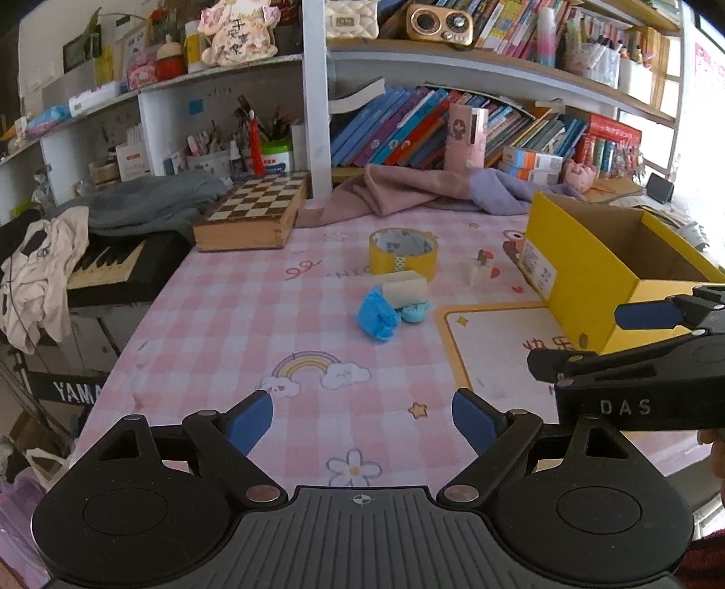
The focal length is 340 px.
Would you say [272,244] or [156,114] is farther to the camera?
[156,114]

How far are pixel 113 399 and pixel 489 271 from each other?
1.526 ft

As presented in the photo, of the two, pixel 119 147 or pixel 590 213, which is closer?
pixel 590 213

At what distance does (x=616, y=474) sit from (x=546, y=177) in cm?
80.8

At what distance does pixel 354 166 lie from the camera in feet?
2.36

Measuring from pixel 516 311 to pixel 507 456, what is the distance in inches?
13.76

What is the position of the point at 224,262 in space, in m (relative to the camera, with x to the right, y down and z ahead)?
(-0.210, -0.076, 0.474)

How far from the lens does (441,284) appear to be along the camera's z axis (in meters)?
0.43

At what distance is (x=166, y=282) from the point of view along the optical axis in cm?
46.1

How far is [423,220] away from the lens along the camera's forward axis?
583 mm

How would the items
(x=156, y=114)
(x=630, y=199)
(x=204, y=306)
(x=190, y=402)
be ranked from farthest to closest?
(x=156, y=114) > (x=630, y=199) > (x=204, y=306) > (x=190, y=402)

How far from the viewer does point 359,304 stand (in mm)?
394

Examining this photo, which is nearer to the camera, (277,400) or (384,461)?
(384,461)

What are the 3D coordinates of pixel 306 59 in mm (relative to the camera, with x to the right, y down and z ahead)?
(-107, -469, 490)

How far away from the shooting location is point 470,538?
47 mm

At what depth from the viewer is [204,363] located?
0.32 m

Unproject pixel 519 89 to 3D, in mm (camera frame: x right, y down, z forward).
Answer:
(442, -640, 738)

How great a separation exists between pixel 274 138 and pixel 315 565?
2.824ft

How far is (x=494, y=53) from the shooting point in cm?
49.6

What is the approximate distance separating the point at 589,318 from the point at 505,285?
141mm

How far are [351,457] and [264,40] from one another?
2.264ft

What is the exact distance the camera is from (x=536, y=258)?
1.345ft

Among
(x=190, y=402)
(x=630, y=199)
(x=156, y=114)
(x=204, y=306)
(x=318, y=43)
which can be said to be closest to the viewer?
(x=190, y=402)
